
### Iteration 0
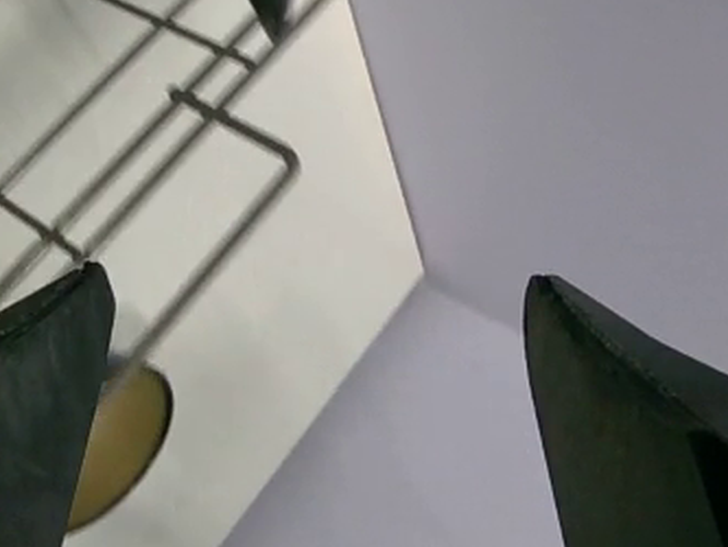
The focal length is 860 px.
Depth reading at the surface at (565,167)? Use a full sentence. Seen from the camera, the surface at (565,167) lies at a depth of 66.0 cm.
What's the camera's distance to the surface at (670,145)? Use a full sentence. In this image, the depth of the surface at (670,145) is roughly 56.0 cm.
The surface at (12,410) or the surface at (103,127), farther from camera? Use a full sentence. Between the surface at (12,410) and the surface at (103,127), the more distant from the lens is the surface at (103,127).
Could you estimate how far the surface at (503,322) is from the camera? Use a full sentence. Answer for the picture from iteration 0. The photo places the surface at (503,322) at a depth of 100.8 cm.

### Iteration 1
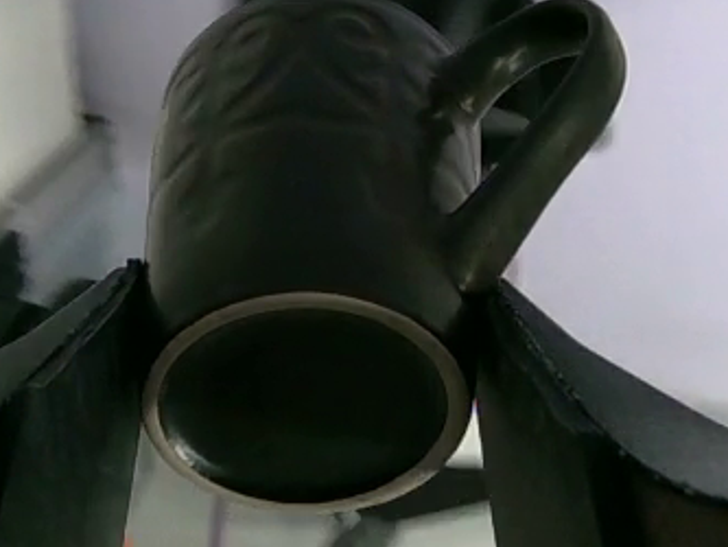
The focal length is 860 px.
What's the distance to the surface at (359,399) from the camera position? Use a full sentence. The estimated depth of the surface at (359,399) from the camera is 13.4 cm.
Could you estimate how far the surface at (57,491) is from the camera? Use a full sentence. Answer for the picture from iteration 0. Seen from the camera, the surface at (57,491) lies at a depth of 12.8 cm.
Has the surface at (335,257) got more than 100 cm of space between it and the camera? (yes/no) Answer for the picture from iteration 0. no
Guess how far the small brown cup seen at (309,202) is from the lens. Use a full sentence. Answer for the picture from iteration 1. Along the camera's viewing axis, the small brown cup seen at (309,202) is 13.0 cm out.
